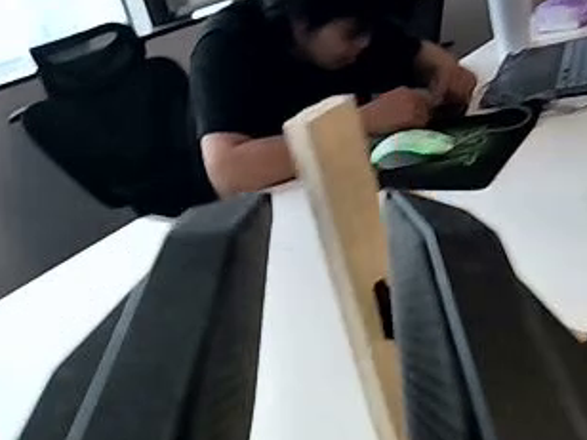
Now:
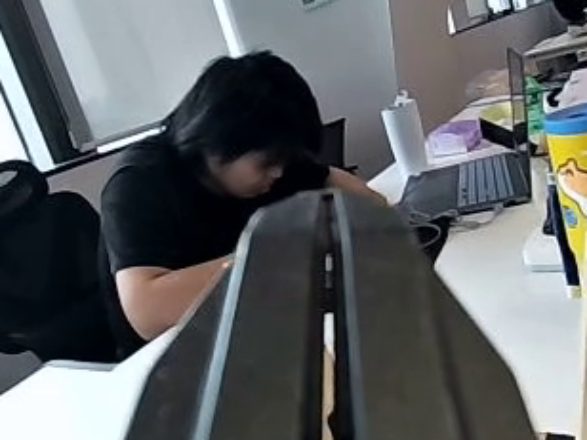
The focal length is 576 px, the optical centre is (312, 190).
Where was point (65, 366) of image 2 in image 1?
[157, 220]
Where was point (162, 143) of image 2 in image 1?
[250, 8]
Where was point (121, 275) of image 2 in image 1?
[205, 140]
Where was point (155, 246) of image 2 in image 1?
[239, 113]
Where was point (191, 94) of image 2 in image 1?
out of view
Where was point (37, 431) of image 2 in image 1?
[128, 270]
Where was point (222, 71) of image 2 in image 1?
out of view
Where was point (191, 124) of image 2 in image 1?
out of view
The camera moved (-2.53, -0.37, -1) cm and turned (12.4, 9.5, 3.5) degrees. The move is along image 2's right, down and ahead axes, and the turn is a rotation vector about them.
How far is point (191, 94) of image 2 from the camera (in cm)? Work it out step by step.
Same point in image 1: out of view, so can't triangulate
Estimated depth ≈ 101.2 cm
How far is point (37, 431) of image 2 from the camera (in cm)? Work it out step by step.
Same point in image 1: (128, 270)
Lens distortion: small
With the camera's turn undone = (128, 270) rotated by (-12.4, -9.5, -3.5) degrees = (10, 431)
Shift in x = 10 - 37 = -27 px
Pixels from centre = 10 - 312 = -302 px
Depth = (focal length * move right - pixels from centre * move ahead) / shift = (576 * (-2.53) - (-302) * (-1)) / (-27) = (-1457.28 - 302) / (-27) = -1759.28 / (-27) = 65.2 cm
